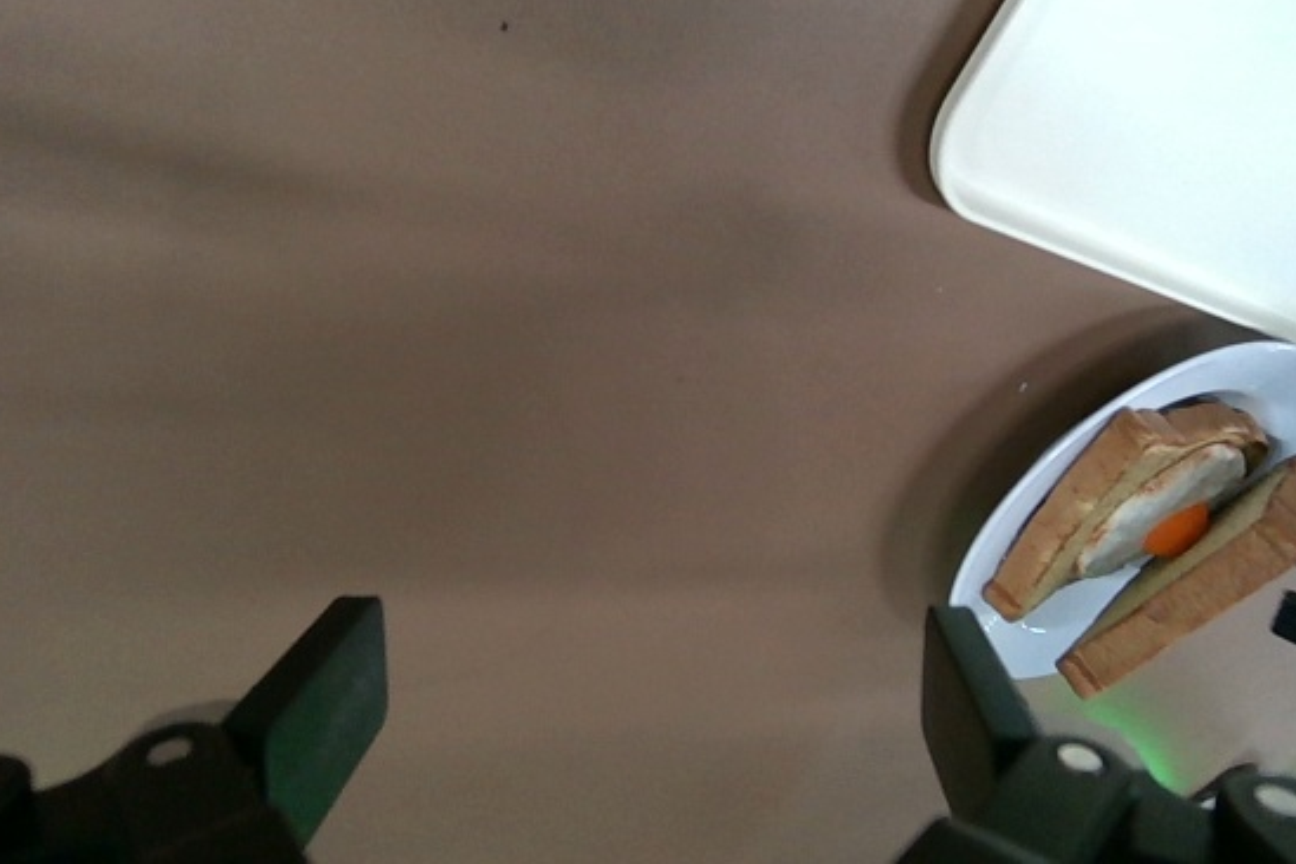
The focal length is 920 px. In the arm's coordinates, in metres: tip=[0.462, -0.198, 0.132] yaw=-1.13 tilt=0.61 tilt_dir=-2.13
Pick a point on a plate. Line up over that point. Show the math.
Plate: at (1275, 381)
Spot straight below the gripper: (509, 275)
Error right in the image ≈ 0.328 m
Error up in the image ≈ -0.121 m
Image right, in the arm's axes = (cos(yaw), sin(yaw)) = (cos(-1.13), sin(-1.13)) = (0.427, -0.904)
Image up, in the arm's axes = (-sin(yaw), cos(yaw)) = (0.904, 0.427)
Move = error right × image right + error up × image up = 0.328 × (0.427, -0.904) + (-0.121) × (0.904, 0.427) = (0.031, -0.348) m
New position = tip + move = (0.462, -0.198) + (0.031, -0.348) = (0.493, -0.546) m
Distance to move = √(0.031² + (-0.348)²) = 0.349 m
Already lined up (within 0.02 m)? 0.349 ≥ 0.02, so no
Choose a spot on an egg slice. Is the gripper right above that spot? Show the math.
Egg slice: at (1207, 475)
Spot straight below the gripper: (509, 275)
Error right in the image ≈ 0.281 m
Error up in the image ≈ -0.148 m
Image right, in the arm's axes = (cos(yaw), sin(yaw)) = (cos(-1.13), sin(-1.13)) = (0.427, -0.904)
Image up, in the arm's axes = (-sin(yaw), cos(yaw)) = (0.904, 0.427)
Move = error right × image right + error up × image up = 0.281 × (0.427, -0.904) + (-0.148) × (0.904, 0.427) = (-0.014, -0.317) m
New position = tip + move = (0.462, -0.198) + (-0.014, -0.317) = (0.448, -0.515) m
Distance to move = √((-0.014)² + (-0.317)²) = 0.317 m
Lined up (within 0.02 m)? 0.317 ≥ 0.02, so no
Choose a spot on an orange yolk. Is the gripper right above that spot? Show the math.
Orange yolk: at (1169, 539)
Spot straight below the gripper: (509, 275)
Error right in the image ≈ 0.268 m
Error up in the image ≈ -0.180 m
Image right, in the arm's axes = (cos(yaw), sin(yaw)) = (cos(-1.13), sin(-1.13)) = (0.427, -0.904)
Image up, in the arm's axes = (-sin(yaw), cos(yaw)) = (0.904, 0.427)
Move = error right × image right + error up × image up = 0.268 × (0.427, -0.904) + (-0.180) × (0.904, 0.427) = (-0.048, -0.319) m
New position = tip + move = (0.462, -0.198) + (-0.048, -0.319) = (0.414, -0.517) m
Distance to move = √((-0.048)² + (-0.319)²) = 0.323 m
Lined up (within 0.02 m)? 0.323 ≥ 0.02, so no
